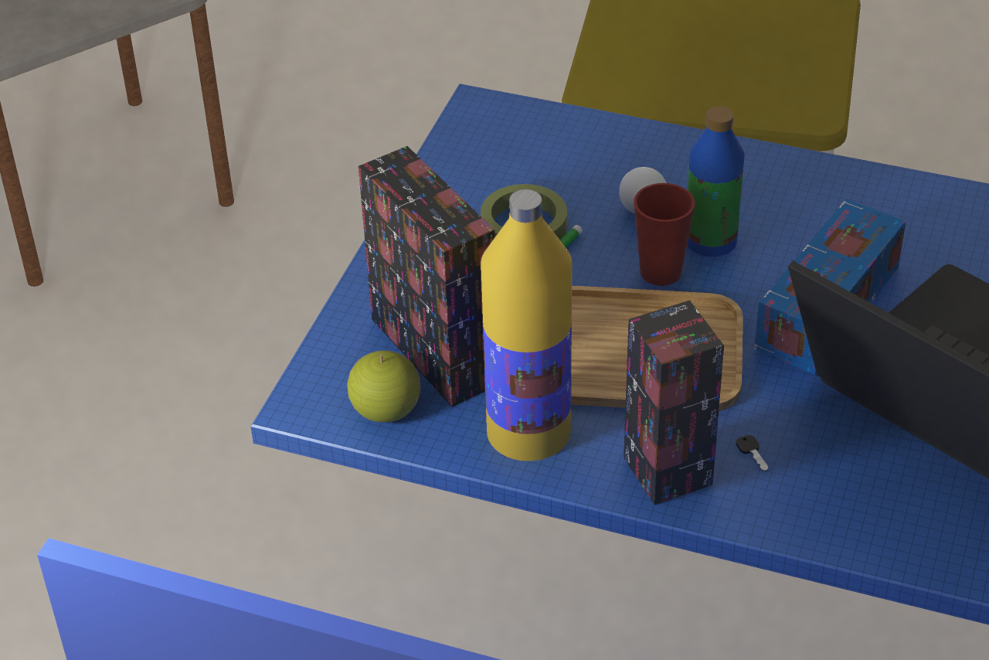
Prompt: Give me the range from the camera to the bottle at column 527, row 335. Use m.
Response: About 1.86 m

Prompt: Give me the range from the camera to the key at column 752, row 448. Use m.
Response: About 1.99 m

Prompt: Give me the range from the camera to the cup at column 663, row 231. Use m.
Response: About 2.11 m

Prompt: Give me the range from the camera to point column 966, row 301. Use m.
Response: About 2.13 m

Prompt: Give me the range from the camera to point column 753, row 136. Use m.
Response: About 2.92 m

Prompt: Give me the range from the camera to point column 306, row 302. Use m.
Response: About 3.34 m

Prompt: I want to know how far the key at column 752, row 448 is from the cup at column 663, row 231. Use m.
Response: About 0.27 m

